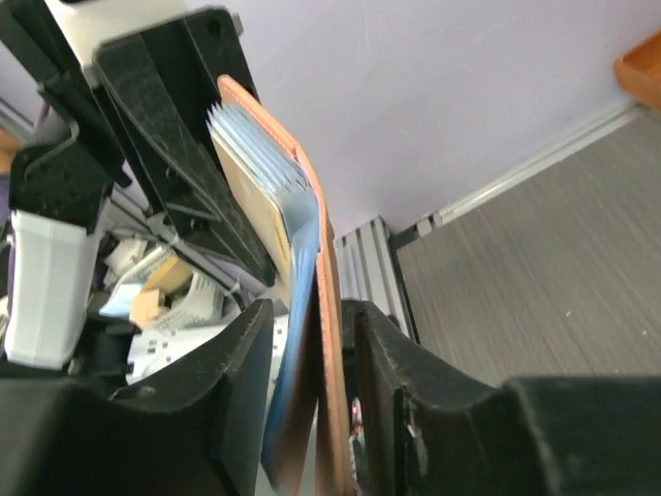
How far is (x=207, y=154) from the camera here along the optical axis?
0.191 meters

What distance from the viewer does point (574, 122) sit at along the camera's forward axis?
672 mm

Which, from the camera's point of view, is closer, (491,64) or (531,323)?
(531,323)

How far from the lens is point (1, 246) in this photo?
0.560 meters

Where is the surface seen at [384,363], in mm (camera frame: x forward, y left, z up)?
(89, -11, -23)

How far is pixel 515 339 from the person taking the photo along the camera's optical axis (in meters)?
0.491

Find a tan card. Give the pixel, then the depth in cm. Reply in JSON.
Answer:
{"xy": [250, 186], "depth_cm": 15.1}

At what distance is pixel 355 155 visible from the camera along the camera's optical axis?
0.689 meters

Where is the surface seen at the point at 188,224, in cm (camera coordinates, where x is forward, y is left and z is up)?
(22.8, 7.3, 1.2)

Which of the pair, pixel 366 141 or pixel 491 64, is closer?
pixel 491 64

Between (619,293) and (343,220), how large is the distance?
0.429 metres

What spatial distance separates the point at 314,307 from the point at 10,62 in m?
0.636

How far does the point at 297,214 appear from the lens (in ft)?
0.437

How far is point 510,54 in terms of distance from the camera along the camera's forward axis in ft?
1.969

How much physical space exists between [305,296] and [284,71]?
54.2 cm

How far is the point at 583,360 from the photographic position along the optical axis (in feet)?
1.430

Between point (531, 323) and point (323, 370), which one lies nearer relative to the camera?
point (323, 370)

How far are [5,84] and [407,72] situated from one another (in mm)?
528
